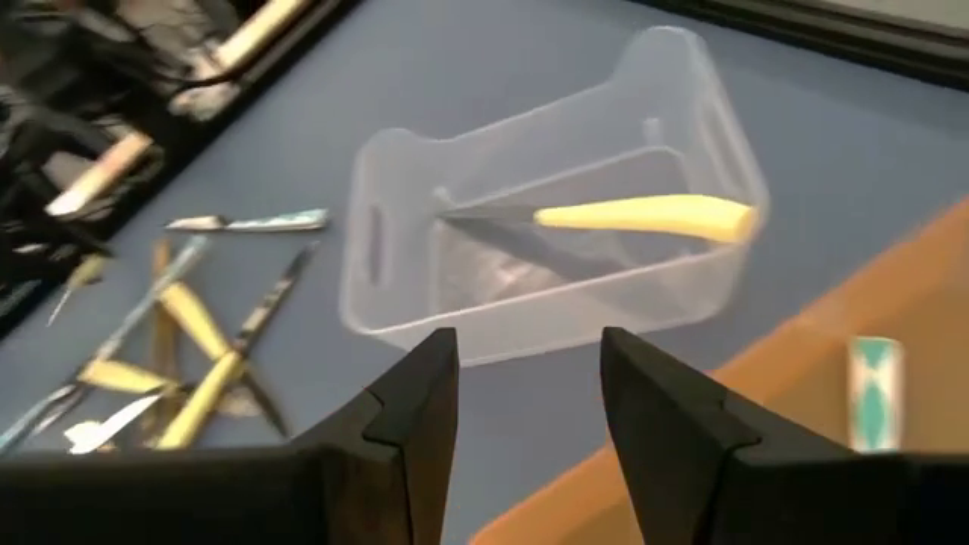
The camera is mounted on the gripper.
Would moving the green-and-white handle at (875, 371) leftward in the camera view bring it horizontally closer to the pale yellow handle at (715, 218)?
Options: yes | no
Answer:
yes
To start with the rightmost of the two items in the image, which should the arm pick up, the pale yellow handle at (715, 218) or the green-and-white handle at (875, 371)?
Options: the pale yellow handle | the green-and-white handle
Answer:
the green-and-white handle
